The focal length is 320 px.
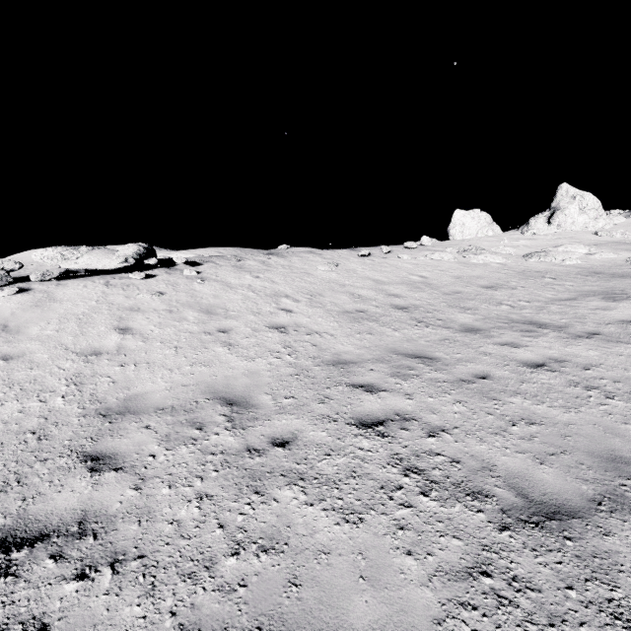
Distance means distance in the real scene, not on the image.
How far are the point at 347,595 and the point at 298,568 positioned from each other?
48 centimetres

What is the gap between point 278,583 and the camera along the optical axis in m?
2.71

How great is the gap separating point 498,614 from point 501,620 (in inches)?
1.5

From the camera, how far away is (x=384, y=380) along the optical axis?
6.05 metres

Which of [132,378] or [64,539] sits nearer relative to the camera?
[64,539]

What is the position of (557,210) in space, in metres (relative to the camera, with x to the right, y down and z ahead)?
(13.70, -5.94, 17.86)

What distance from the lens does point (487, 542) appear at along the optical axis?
297 cm

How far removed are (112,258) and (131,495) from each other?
9.84m

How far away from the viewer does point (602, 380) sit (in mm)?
5820

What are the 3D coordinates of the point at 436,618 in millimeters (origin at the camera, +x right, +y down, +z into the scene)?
(923, 2316, 2410)

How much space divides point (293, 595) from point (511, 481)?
2.71 meters

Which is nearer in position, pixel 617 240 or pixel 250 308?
pixel 250 308

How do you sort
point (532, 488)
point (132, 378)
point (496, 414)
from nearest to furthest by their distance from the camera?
point (532, 488), point (496, 414), point (132, 378)

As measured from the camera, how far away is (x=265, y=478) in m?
3.80

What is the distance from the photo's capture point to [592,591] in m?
2.54

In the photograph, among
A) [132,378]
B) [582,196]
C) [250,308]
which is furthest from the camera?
[582,196]

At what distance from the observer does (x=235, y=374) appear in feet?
20.8

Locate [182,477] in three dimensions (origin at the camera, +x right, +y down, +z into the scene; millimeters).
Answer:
(-1612, 1972, 3836)

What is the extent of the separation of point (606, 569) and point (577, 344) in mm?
5989

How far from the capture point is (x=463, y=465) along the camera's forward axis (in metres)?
3.95

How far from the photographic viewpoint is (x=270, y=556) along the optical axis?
2936mm

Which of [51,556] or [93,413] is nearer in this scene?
[51,556]

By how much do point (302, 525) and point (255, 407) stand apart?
7.36 ft
